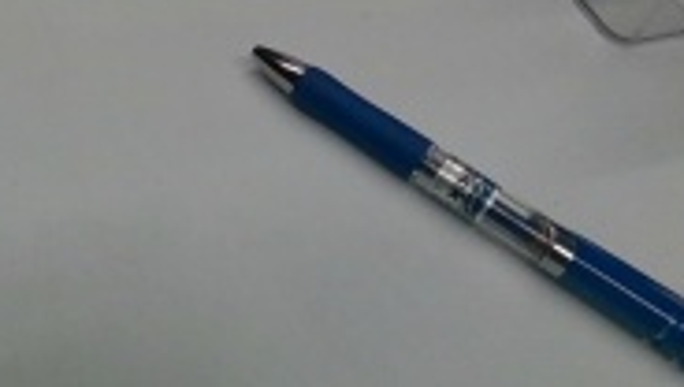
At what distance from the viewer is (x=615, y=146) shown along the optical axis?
24.5 cm

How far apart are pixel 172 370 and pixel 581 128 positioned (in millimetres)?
142

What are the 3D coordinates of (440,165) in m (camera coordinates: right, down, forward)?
(0.025, -0.008, 0.210)

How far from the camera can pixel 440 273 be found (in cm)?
20.3

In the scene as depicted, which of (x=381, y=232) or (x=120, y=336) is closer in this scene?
(x=120, y=336)

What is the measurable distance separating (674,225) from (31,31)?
185 mm

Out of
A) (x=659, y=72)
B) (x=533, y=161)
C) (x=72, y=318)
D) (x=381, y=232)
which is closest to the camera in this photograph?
(x=72, y=318)

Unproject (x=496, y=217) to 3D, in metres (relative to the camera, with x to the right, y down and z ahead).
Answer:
(0.038, 0.006, 0.208)

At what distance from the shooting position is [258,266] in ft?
0.625

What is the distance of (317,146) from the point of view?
215mm

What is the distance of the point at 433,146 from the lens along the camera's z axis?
0.695 ft

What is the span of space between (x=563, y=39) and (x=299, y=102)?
102 mm

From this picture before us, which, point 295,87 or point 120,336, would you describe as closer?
point 120,336

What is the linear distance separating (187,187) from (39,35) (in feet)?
0.202

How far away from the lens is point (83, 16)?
0.218m

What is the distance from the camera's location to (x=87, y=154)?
0.194 metres

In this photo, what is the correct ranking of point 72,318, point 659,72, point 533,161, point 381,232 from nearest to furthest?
point 72,318
point 381,232
point 533,161
point 659,72

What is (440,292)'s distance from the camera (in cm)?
20.1

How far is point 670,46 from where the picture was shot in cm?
28.2

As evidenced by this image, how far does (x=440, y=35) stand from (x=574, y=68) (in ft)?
0.147

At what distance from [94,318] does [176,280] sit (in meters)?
0.020

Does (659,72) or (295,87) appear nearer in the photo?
(295,87)

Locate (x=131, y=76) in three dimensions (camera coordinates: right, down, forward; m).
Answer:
(-0.056, -0.031, 0.211)
